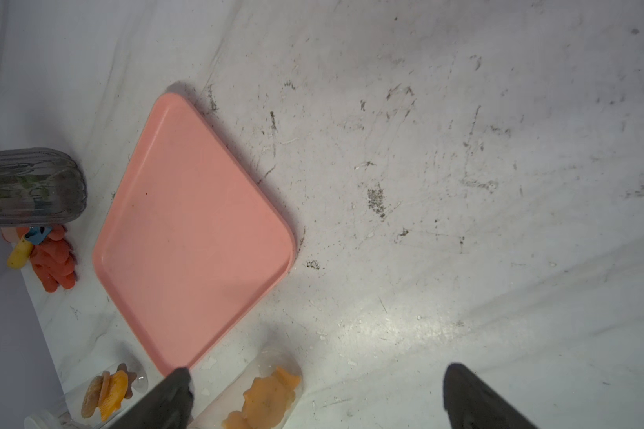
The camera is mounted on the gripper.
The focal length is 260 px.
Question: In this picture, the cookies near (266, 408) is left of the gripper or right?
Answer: left

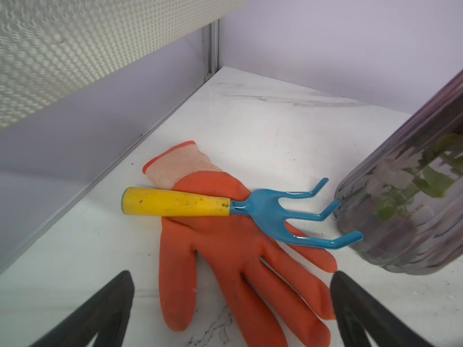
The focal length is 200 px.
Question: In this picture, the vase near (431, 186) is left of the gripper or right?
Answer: right

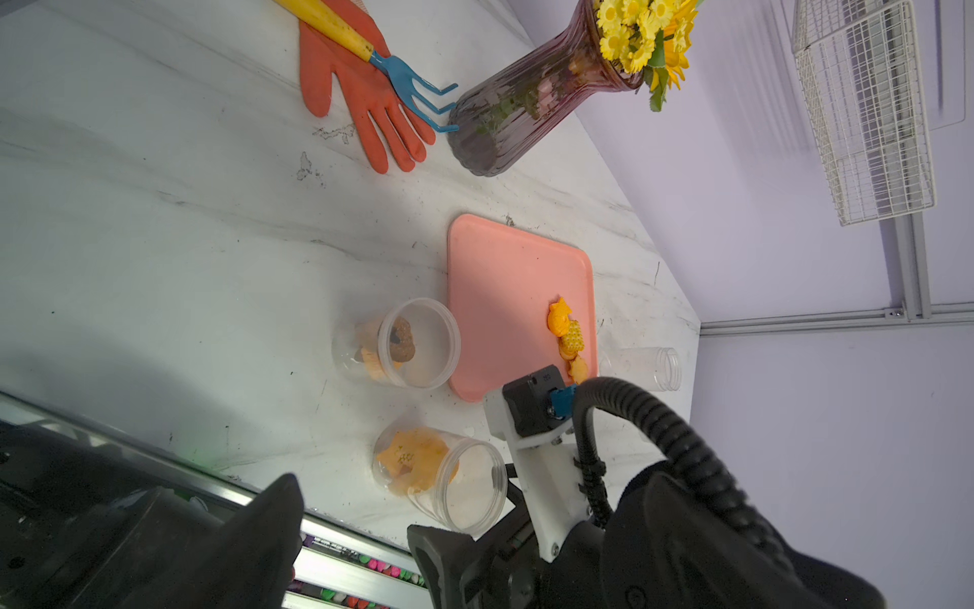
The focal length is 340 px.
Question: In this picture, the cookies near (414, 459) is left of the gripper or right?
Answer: left

